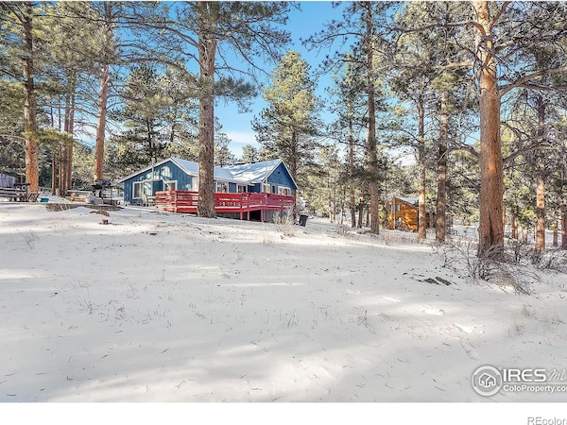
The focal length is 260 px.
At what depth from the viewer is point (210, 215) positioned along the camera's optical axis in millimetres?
11077

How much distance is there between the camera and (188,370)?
7.20ft

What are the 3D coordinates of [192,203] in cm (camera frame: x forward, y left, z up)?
(1651, 579, 57)

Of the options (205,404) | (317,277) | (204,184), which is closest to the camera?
(205,404)

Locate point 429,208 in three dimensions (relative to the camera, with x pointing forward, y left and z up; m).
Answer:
(36.61, -20.67, 0.60)

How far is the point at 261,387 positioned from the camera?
206 cm

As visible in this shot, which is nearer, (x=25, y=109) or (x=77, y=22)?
(x=77, y=22)

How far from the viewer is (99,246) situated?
532cm

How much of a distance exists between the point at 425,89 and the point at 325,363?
10287mm

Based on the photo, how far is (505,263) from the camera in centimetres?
635

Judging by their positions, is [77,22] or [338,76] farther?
[338,76]

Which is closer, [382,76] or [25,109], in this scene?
[382,76]

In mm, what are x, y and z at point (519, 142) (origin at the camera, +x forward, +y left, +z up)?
(7942, -7260, 2167)

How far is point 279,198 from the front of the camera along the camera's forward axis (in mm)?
21034

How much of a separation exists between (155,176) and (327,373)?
77.9 feet

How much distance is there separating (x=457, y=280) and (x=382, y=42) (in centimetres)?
672

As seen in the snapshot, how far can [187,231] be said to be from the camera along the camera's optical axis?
7151mm

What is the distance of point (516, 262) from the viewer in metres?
6.61

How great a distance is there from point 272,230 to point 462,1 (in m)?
8.67

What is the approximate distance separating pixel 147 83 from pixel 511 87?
13179 millimetres

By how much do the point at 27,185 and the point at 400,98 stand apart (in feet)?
54.0

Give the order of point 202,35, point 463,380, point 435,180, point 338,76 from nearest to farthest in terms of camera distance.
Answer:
point 463,380, point 202,35, point 338,76, point 435,180

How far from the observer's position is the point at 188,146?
27.1 meters
